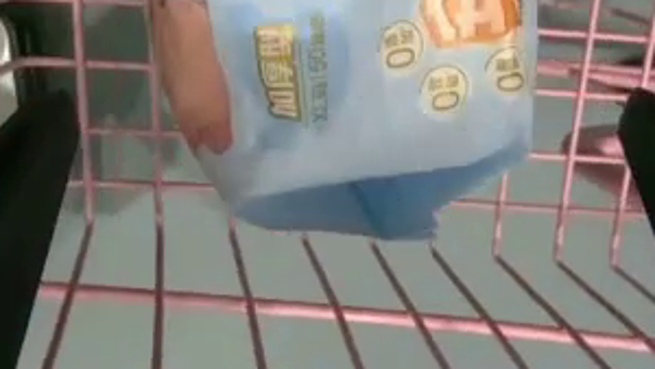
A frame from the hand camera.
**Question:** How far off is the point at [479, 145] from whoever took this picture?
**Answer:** Depth: 0.144 m.

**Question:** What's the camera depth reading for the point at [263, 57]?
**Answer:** 0.127 m from the camera.

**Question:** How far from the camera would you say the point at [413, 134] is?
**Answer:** It's 0.140 m away.

